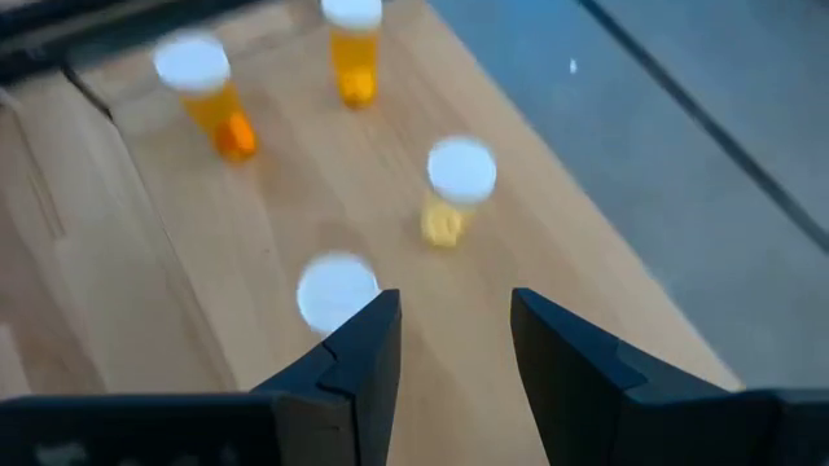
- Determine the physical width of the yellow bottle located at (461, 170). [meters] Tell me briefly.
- Approximately 0.021 m.
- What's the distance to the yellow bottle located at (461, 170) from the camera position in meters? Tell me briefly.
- Maybe 0.157 m.
